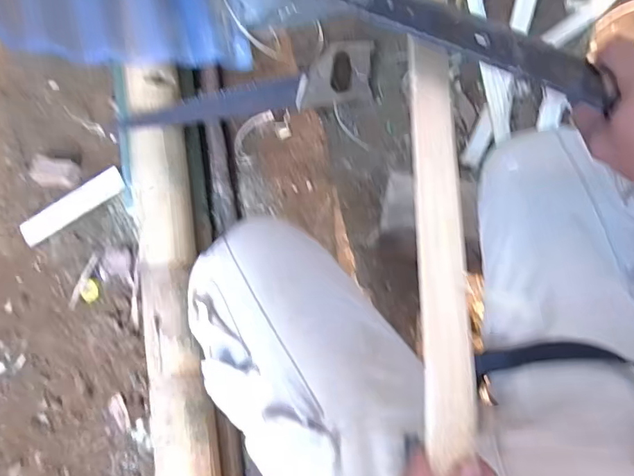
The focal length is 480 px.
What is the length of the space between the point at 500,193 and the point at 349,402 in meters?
0.26

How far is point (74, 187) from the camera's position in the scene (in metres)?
0.74

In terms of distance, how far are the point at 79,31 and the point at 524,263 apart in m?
0.63

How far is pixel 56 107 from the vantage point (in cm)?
76.6

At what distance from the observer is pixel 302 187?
792 millimetres

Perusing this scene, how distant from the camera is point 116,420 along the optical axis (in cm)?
66.1

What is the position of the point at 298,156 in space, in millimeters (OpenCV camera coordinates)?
(-31, -136, 798)

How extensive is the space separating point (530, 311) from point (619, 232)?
10.1 cm

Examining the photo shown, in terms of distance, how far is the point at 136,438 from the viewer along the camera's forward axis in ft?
2.15

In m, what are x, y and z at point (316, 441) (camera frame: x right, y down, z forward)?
(0.000, 0.172, 0.405)

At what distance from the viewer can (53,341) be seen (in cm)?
71.2

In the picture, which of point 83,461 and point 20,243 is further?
point 20,243

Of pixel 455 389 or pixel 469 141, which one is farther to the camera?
pixel 469 141

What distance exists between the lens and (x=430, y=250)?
298 mm

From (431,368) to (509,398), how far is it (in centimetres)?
20.0

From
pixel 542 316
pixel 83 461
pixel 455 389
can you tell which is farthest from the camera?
pixel 83 461

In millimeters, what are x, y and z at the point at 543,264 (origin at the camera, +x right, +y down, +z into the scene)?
(207, 24, 437)

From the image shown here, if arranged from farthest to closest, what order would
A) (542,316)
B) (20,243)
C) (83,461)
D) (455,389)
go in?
1. (20,243)
2. (83,461)
3. (542,316)
4. (455,389)

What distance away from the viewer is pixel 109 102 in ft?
2.45

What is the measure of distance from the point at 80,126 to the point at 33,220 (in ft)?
0.54

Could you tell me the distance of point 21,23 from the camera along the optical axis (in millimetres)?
587

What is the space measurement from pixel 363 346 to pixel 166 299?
333 millimetres
